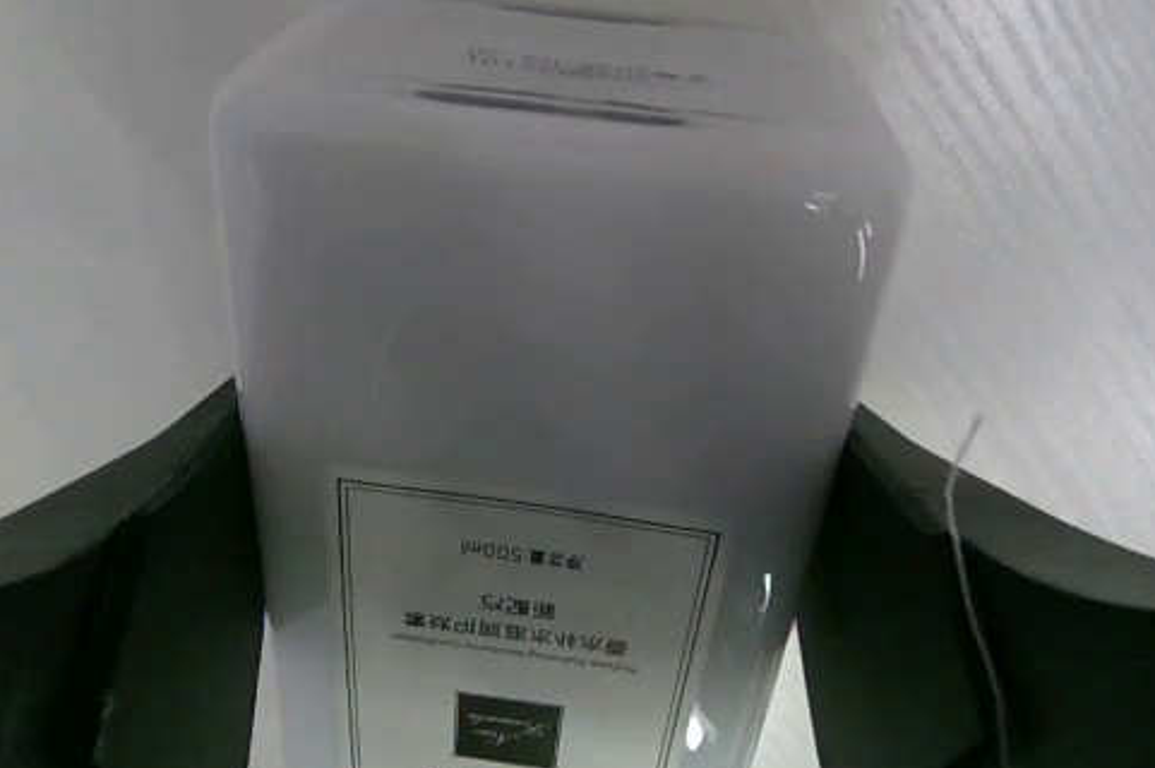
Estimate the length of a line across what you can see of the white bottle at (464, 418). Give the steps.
Physical size ≈ 6.8 cm
Opposite edges: (246, 418), (848, 418)
Apparent size = 848 - 246 = 602 px
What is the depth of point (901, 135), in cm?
13.1
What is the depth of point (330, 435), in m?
0.105
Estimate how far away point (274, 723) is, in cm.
21.5
